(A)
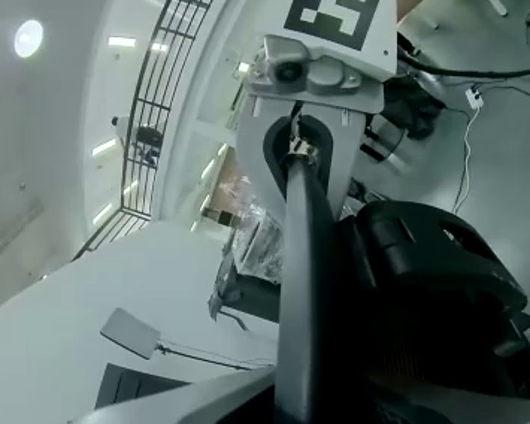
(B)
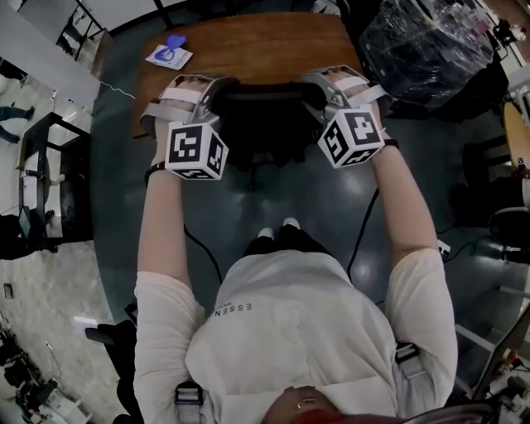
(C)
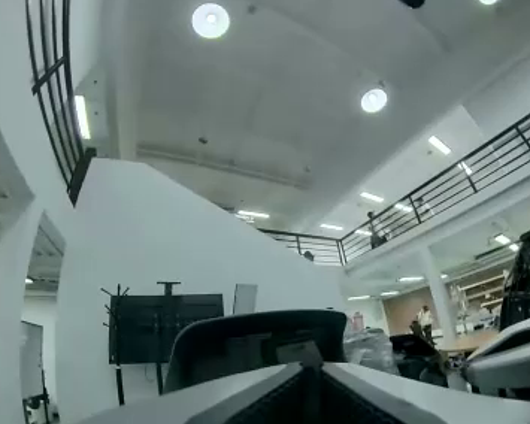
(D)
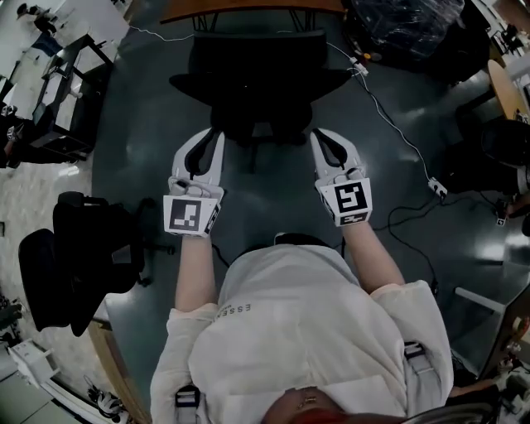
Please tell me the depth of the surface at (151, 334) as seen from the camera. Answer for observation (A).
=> 1.5 m
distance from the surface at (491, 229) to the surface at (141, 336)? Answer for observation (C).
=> 6.4 m
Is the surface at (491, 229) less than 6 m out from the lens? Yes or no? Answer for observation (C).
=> yes
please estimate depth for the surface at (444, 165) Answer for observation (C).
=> 6.1 m
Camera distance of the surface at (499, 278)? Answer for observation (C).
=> 4.8 m
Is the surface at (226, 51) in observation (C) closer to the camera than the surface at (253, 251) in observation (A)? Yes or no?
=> no
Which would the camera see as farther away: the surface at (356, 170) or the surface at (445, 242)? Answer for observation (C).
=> the surface at (356, 170)
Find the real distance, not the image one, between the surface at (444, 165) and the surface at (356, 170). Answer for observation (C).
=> 3.1 m
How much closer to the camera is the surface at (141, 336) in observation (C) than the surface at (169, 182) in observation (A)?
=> 2.9 m
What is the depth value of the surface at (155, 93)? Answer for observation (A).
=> 4.2 m
